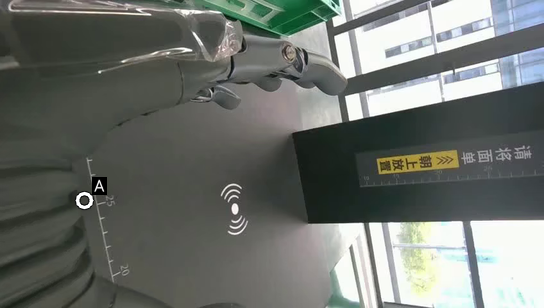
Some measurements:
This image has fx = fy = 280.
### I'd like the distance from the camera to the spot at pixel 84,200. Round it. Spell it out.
Seven inches.

